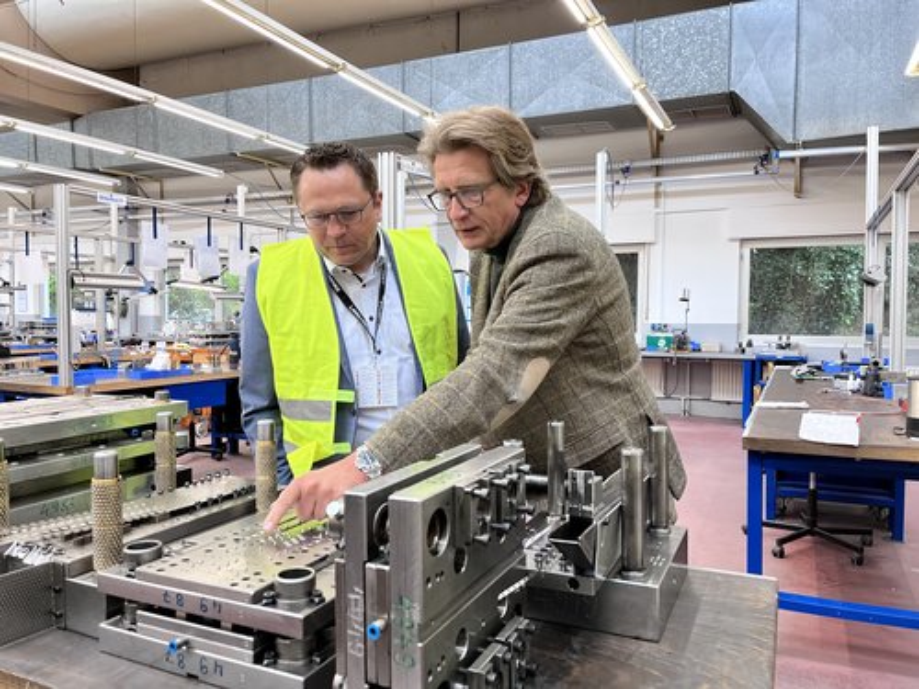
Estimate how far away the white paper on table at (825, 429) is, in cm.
208.3
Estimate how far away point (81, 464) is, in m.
1.235
